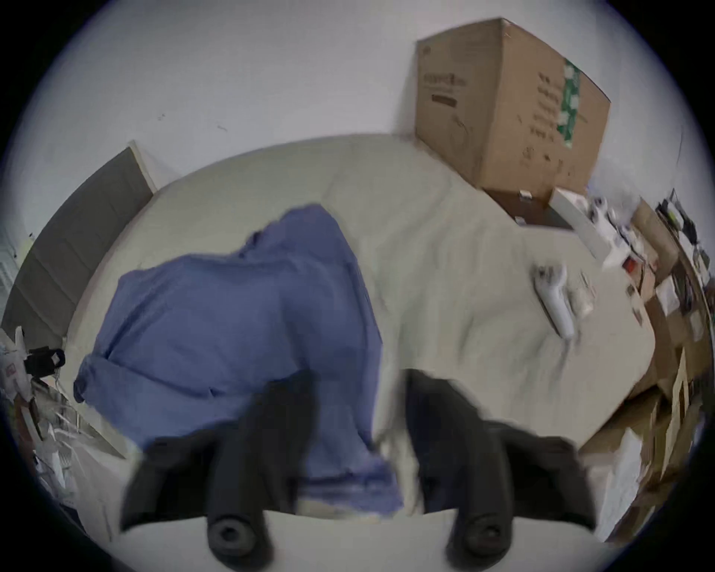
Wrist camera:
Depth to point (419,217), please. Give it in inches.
15.2 inches
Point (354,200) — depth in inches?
16.9 inches
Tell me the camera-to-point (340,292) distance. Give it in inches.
10.5 inches
